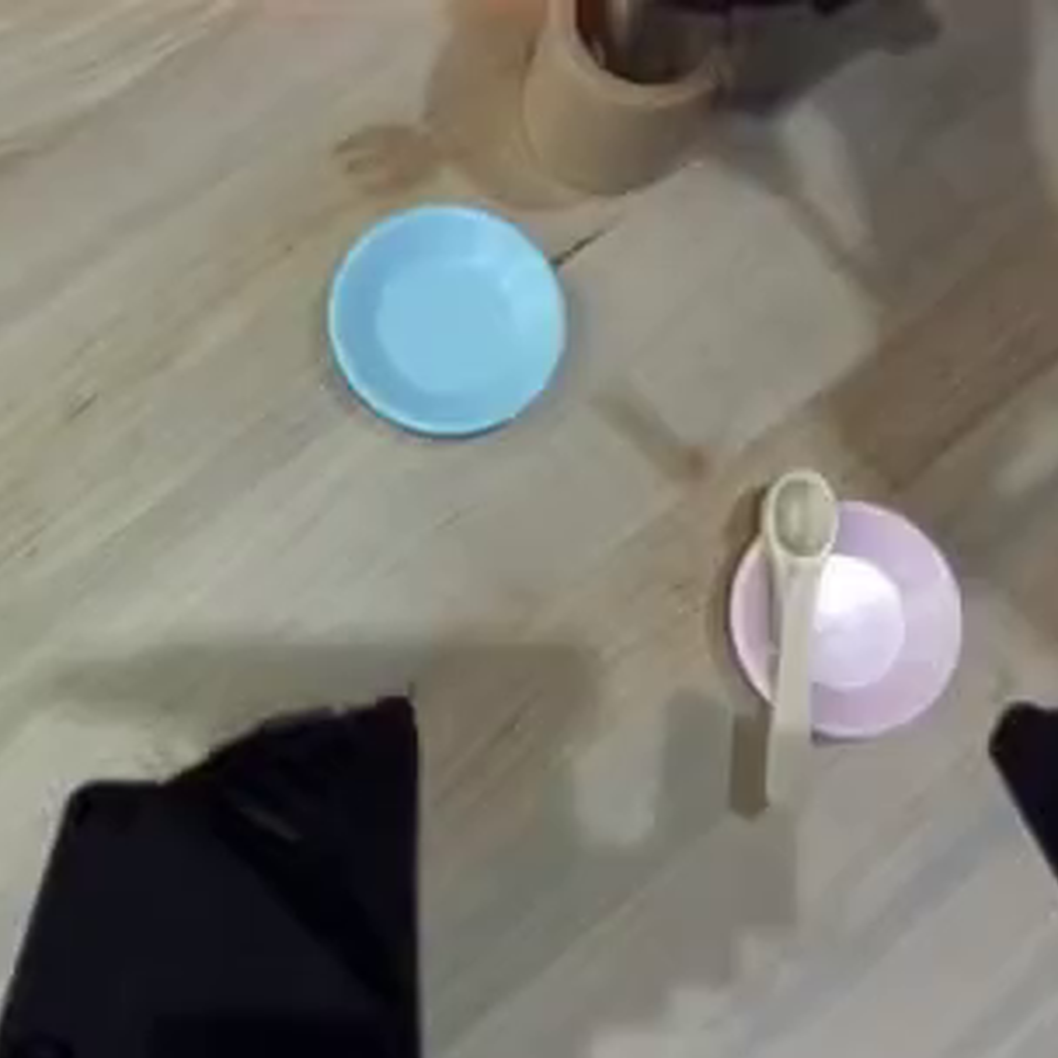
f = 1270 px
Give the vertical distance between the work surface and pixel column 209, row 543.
0.00 metres
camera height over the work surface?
0.41 metres
